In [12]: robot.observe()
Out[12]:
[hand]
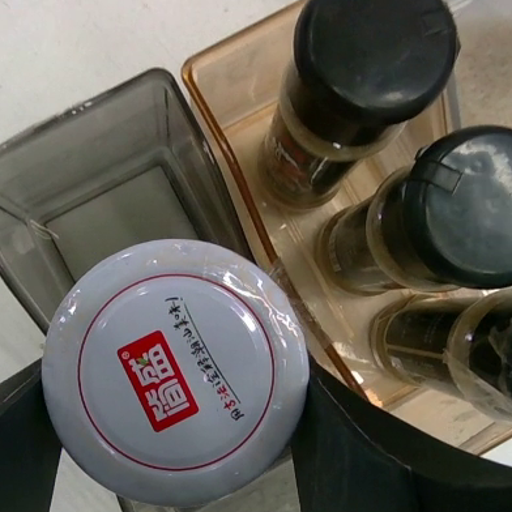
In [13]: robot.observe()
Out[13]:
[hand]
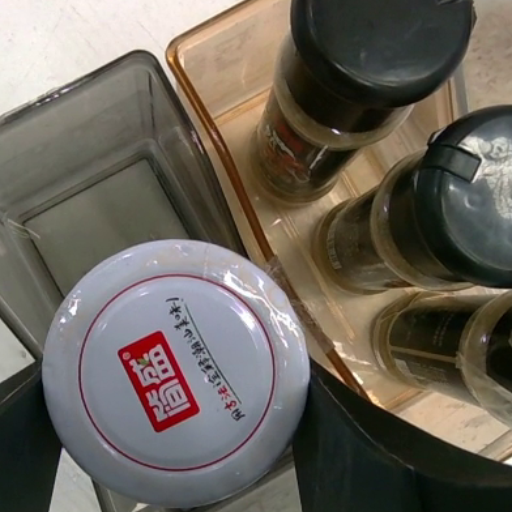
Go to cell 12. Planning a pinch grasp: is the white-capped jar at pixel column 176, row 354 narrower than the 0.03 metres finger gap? no
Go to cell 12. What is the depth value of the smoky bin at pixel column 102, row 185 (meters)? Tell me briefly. That's 0.226 metres.
